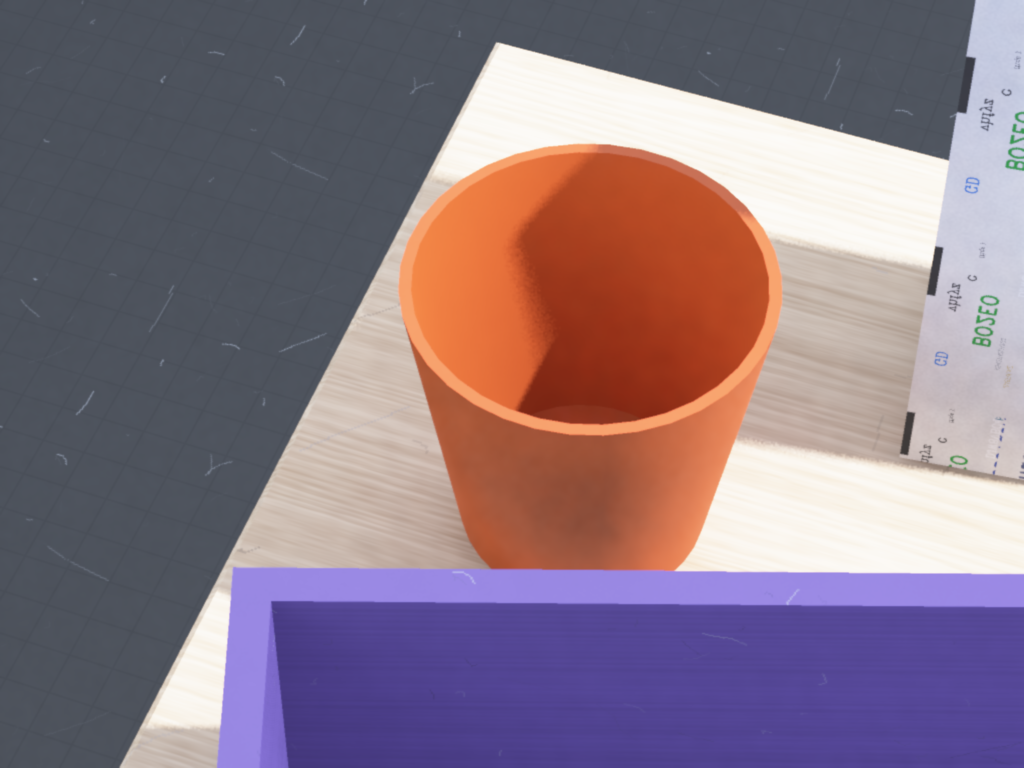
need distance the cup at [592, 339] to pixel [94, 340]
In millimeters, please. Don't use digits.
Eight hundred seventy millimetres
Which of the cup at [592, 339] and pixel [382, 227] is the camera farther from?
Pixel [382, 227]
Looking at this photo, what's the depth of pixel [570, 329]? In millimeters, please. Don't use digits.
Seven hundred eighty-three millimetres
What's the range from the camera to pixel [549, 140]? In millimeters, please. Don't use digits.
Eight hundred sixty-six millimetres
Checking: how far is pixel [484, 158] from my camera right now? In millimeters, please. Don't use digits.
Eight hundred sixty-two millimetres
